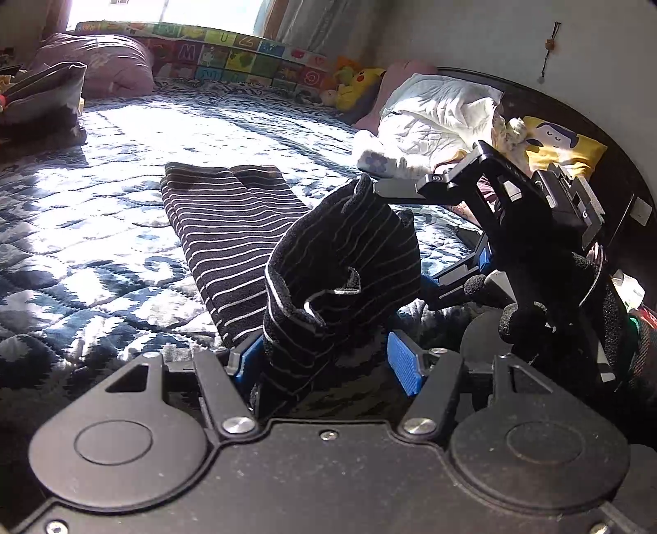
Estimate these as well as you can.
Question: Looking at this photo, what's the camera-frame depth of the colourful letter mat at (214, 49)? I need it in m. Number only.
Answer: 1.430

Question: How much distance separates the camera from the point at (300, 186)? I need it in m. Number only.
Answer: 0.512

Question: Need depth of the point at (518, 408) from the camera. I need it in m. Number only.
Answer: 0.060

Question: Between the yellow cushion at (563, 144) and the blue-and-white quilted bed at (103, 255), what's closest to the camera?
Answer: blue-and-white quilted bed

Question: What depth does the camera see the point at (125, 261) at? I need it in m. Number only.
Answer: 0.225

